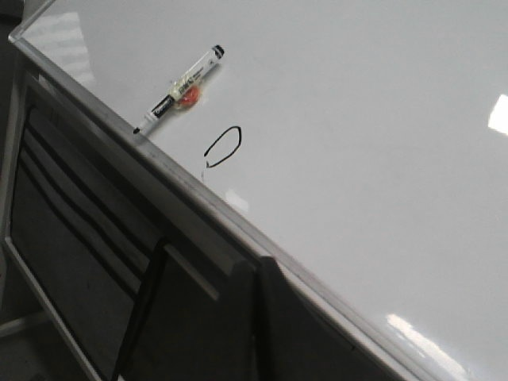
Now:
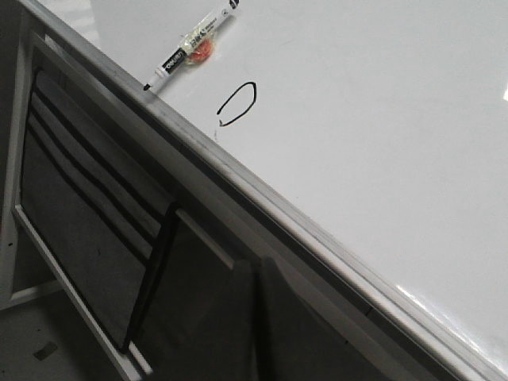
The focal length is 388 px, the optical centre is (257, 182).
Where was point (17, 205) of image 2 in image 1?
[6, 237]
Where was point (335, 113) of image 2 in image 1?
[313, 157]
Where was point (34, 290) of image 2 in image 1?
[21, 321]
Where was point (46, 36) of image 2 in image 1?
[40, 76]
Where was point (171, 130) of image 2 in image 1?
[161, 171]
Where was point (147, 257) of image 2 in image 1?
[135, 292]
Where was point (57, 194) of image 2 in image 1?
[47, 227]
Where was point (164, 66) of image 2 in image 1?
[154, 111]
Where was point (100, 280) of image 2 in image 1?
[89, 314]
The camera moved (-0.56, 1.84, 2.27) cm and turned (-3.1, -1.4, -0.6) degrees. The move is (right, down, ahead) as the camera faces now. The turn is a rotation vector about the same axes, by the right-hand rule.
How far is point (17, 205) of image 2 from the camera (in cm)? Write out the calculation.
In image 1: (6, 237)
Lens distortion: small
Corrected for the turn = (6, 237) rotated by (3.1, 1.4, 0.6) degrees = (20, 213)
Disparity in y = 213 - 205 = 8 px, too small to triangulate
Estimated depth ~ 82.6 cm
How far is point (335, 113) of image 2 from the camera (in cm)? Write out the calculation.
In image 1: (313, 157)
Lens distortion: small
Corrected for the turn = (313, 157) rotated by (3.1, 1.4, 0.6) degrees = (323, 136)
Disparity in y = 136 - 113 = 23 px
Pixels from centre = 136 - 182 = -46 px
Depth = (focal length * move down - pixels from centre * move ahead) / disparity = (388 * 1.84 - (-46) * 2.27) / 23 = (713.92 - (-104.42)) / 23 = 818.34 / 23 = 35.6 cm
